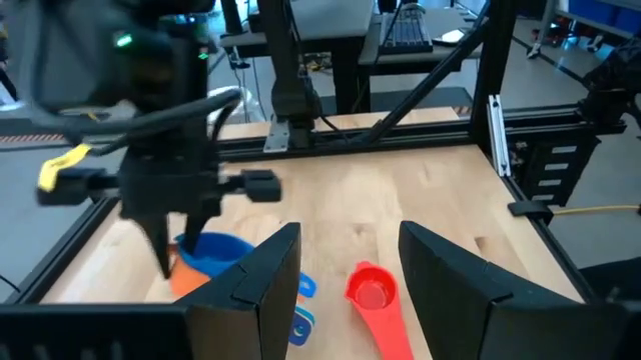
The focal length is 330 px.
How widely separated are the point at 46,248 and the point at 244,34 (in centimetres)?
176.2

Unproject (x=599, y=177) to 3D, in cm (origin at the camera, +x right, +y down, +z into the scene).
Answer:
(151.6, -3.2, 175.8)

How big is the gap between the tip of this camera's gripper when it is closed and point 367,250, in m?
0.387

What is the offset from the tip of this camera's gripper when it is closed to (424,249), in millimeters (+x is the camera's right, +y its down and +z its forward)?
(16, -2, -25)

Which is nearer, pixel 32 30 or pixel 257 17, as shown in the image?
pixel 32 30

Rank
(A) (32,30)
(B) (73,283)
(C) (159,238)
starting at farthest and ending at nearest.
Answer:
(B) (73,283)
(C) (159,238)
(A) (32,30)

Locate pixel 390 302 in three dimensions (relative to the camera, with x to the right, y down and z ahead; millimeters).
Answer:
(80, 143, 387)

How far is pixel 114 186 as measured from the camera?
0.255m

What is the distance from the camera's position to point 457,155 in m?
0.655

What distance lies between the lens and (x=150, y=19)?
210 millimetres

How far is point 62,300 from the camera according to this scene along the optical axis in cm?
46.4

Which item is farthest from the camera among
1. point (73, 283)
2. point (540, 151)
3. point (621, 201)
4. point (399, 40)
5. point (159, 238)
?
point (621, 201)

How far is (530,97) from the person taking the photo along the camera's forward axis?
2.672 m

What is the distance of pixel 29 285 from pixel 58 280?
0.033 metres

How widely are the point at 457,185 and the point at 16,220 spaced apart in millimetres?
2653

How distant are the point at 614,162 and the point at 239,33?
213.6cm

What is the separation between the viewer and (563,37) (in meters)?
3.485

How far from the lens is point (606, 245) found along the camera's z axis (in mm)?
1390

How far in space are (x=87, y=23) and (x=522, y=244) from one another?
0.534 meters

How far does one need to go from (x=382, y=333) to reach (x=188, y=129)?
11.49 inches

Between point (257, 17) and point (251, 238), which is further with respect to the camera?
point (257, 17)

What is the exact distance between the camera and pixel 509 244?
467 millimetres

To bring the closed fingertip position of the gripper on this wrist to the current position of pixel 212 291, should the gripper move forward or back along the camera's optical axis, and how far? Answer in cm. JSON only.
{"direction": "back", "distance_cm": 4.7}

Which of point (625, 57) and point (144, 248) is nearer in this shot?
point (144, 248)

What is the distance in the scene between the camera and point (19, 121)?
330.8 cm

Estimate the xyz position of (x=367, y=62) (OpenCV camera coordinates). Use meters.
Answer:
(0.132, -0.361, 0.966)

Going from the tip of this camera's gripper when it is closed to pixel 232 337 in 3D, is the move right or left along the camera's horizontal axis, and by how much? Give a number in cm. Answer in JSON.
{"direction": "left", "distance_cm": 2.3}
